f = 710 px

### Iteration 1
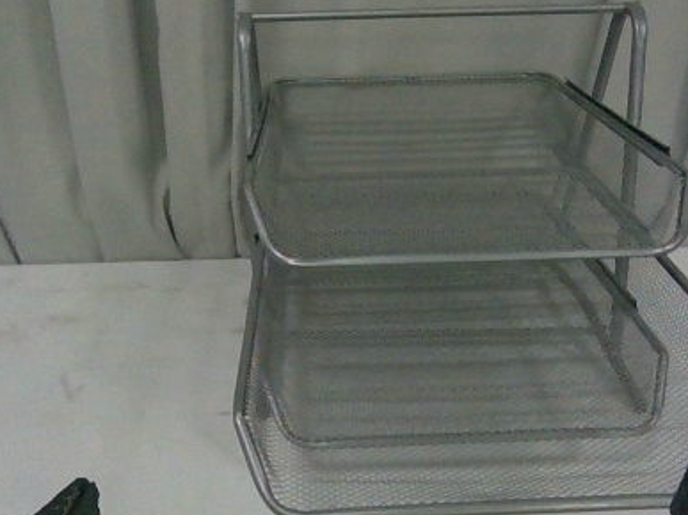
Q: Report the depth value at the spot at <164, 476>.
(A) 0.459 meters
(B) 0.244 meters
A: A
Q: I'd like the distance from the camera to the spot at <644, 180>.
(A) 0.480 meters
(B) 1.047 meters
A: A
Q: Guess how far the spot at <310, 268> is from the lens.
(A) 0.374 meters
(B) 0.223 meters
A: A

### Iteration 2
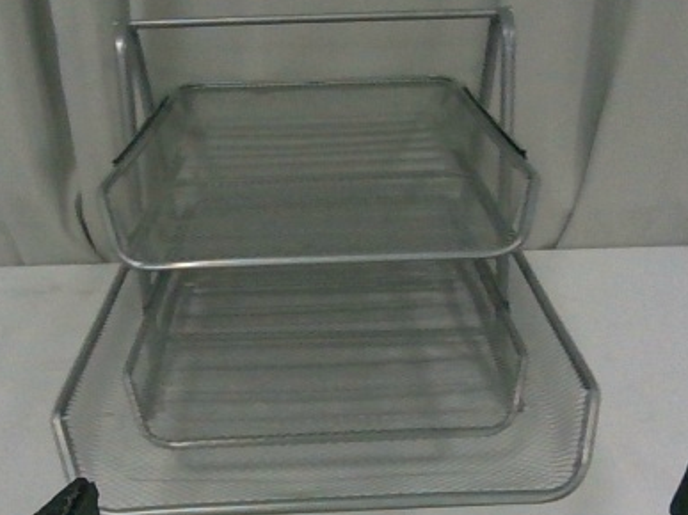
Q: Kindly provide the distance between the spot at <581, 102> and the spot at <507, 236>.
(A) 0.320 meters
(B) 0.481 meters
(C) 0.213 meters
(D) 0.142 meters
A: A
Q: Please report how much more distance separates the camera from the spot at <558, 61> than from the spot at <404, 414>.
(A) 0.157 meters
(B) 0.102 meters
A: A
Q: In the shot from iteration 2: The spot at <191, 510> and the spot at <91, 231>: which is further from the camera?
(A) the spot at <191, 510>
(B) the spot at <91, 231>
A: B
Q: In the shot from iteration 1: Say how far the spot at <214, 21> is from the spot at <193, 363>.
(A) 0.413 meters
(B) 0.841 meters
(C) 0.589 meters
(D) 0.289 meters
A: D

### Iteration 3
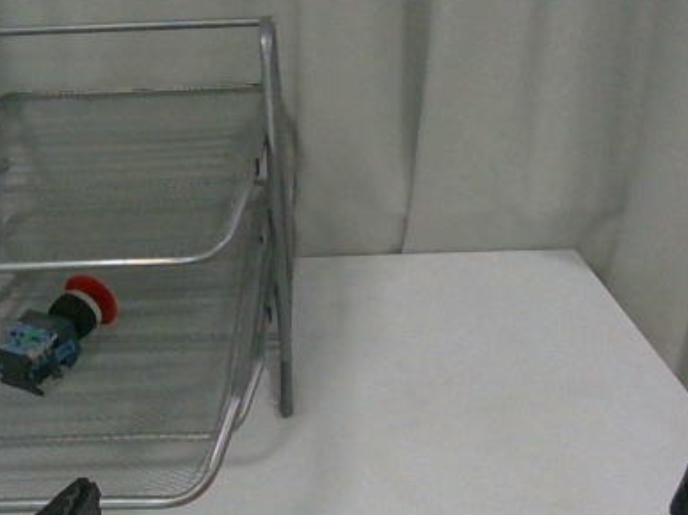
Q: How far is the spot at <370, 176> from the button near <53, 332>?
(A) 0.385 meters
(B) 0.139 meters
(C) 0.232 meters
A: A
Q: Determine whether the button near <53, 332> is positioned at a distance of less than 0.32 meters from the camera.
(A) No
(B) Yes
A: A
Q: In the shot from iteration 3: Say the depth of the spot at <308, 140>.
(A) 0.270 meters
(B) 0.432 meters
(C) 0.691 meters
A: C
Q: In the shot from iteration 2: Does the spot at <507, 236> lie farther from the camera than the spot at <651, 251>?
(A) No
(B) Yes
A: A
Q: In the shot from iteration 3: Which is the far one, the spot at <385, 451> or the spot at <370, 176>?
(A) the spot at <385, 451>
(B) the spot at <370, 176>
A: B
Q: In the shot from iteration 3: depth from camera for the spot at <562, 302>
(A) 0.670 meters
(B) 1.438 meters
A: A
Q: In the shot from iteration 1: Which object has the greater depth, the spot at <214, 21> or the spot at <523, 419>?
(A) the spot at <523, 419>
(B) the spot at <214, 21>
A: B
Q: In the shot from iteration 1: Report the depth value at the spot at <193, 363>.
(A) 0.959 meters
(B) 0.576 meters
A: B
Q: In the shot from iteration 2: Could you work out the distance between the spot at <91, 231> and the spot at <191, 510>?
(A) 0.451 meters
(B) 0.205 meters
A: A
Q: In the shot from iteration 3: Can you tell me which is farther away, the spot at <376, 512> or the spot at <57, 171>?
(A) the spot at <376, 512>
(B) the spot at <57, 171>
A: B
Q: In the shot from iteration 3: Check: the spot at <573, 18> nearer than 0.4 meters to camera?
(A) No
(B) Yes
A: A
